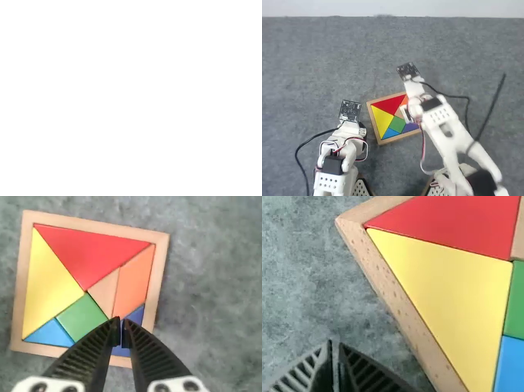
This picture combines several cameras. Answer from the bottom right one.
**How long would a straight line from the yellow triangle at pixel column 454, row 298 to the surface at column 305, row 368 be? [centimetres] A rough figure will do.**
7 centimetres

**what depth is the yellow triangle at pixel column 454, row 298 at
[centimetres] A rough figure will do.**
15 centimetres

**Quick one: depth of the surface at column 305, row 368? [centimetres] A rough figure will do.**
11 centimetres

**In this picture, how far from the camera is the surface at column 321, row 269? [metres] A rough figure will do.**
0.16 metres

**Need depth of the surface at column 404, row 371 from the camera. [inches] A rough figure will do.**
6 inches

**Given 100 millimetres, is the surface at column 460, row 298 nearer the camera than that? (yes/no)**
no

